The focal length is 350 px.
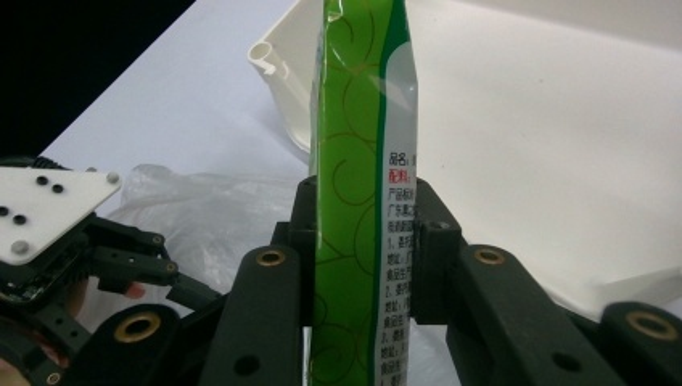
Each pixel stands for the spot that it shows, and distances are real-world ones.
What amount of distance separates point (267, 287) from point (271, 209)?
0.222 m

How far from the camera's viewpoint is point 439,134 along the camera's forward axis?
26.4cm

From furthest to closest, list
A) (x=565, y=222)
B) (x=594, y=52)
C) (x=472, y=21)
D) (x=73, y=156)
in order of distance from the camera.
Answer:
(x=73, y=156) > (x=472, y=21) > (x=594, y=52) > (x=565, y=222)

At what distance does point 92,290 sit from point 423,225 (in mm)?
307

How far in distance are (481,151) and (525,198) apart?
0.145 feet

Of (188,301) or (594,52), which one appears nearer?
(188,301)

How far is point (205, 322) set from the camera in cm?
6.7

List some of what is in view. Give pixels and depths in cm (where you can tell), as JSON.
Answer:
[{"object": "clear bag", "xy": [216, 217]}, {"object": "green packet", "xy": [361, 161], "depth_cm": 7.6}, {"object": "white bin", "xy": [563, 145], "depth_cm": 23.2}]

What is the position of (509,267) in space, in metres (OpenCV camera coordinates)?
(0.034, 0.015, 0.070)

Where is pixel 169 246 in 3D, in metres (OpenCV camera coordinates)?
(-0.141, 0.045, 0.289)

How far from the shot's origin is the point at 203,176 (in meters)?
0.268

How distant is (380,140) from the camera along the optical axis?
76 mm

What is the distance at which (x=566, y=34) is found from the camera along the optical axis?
26.6cm

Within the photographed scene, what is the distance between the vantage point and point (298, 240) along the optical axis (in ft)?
0.261

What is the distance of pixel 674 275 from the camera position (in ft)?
0.602

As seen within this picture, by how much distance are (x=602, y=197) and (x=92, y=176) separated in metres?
0.286

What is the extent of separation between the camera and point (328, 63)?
74mm

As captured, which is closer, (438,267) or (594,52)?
(438,267)
